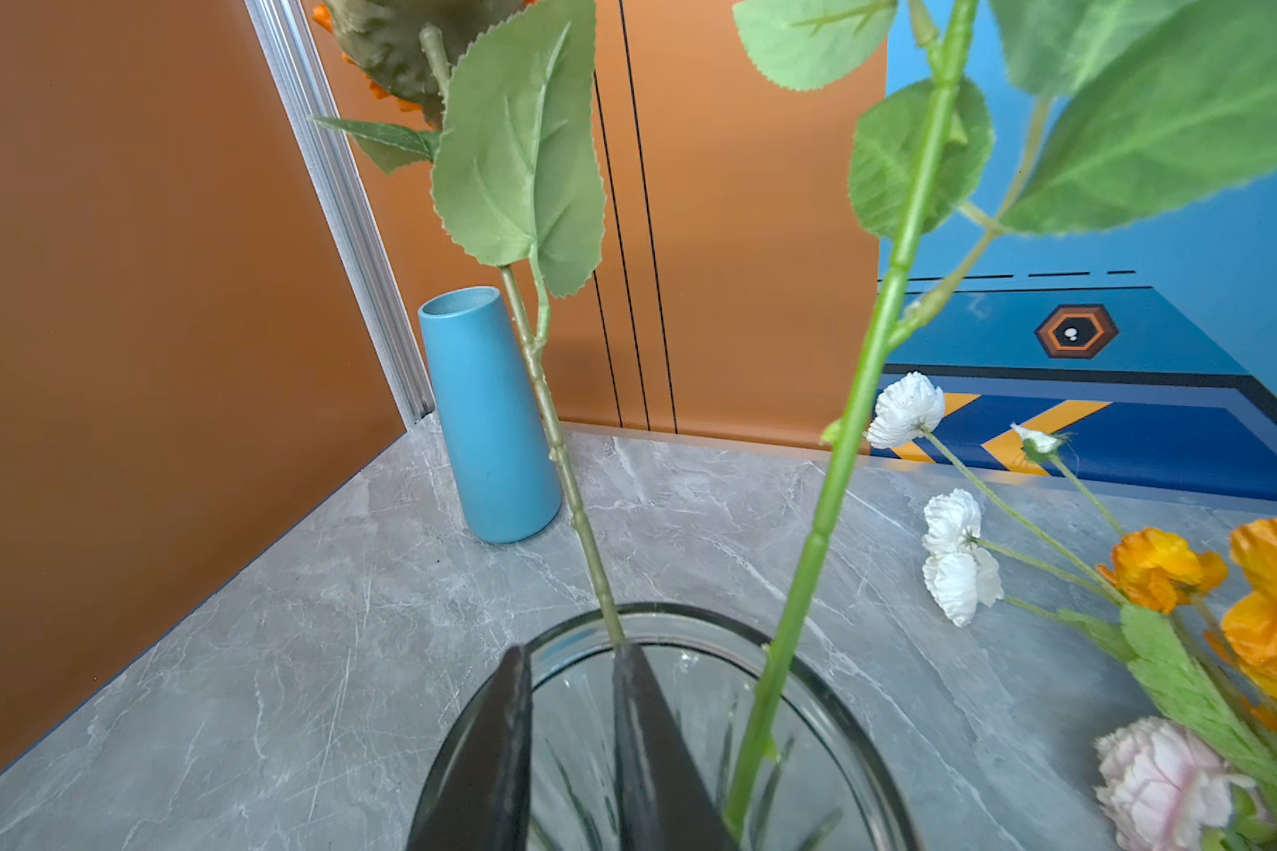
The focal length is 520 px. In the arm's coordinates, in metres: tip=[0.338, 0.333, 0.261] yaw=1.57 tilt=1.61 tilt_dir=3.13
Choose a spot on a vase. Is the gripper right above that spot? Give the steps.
Vase: pixel (829, 801)
Where the gripper would land: below the image
Gap right in the image ≈ 0.046 m
Gap up in the image ≈ -0.001 m
Image right, in the arm's axes = (cos(yaw), sin(yaw)) = (cos(1.57), sin(1.57)) = (0.001, 1.000)
Image up, in the arm's axes = (-sin(yaw), cos(yaw)) = (-1.000, 0.001)
Move = gap right × image right + gap up × image up = 0.046 × (0.001, 1.000) + (-0.001) × (-1.000, 0.001) = (0.001, 0.046) m
Target = tip + move = (0.338, 0.333) + (0.001, 0.046) = (0.339, 0.379) m
Length of the move = √(0.001² + 0.046²) = 0.046 m
Lined up (within 0.02 m)? 0.046 ≥ 0.02, so no
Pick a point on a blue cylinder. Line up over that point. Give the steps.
Blue cylinder: pixel (477, 371)
Where the gripper would land: below the image
Gap right in the image ≈ -0.090 m
Gap up in the image ≈ 0.325 m
Image right, in the arm's axes = (cos(yaw), sin(yaw)) = (cos(1.57), sin(1.57)) = (0.001, 1.000)
Image up, in the arm's axes = (-sin(yaw), cos(yaw)) = (-1.000, 0.001)
Move = gap right × image right + gap up × image up = -0.090 × (0.001, 1.000) + 0.325 × (-1.000, 0.001) = (-0.325, -0.090) m
Target = tip + move = (0.338, 0.333) + (-0.325, -0.090) = (0.013, 0.243) m
Length of the move = √((-0.325)² + (-0.090)²) = 0.337 m
Lined up to begin with (within 0.02 m)? 0.337 ≥ 0.02, so no
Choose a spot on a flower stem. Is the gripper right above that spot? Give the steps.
Flower stem: pixel (849, 455)
Where the gripper would land: below the image
Gap right in the image ≈ 0.065 m
Gap up in the image ≈ 0.030 m
Image right, in the arm's axes = (cos(yaw), sin(yaw)) = (cos(1.57), sin(1.57)) = (0.001, 1.000)
Image up, in the arm's axes = (-sin(yaw), cos(yaw)) = (-1.000, 0.001)
Move = gap right × image right + gap up × image up = 0.065 × (0.001, 1.000) + 0.030 × (-1.000, 0.001) = (-0.030, 0.065) m
Target = tip + move = (0.338, 0.333) + (-0.030, 0.065) = (0.308, 0.398) m
Length of the move = √((-0.030)² + 0.065²) = 0.072 m
Lined up (within 0.02 m)? 0.072 ≥ 0.02, so no
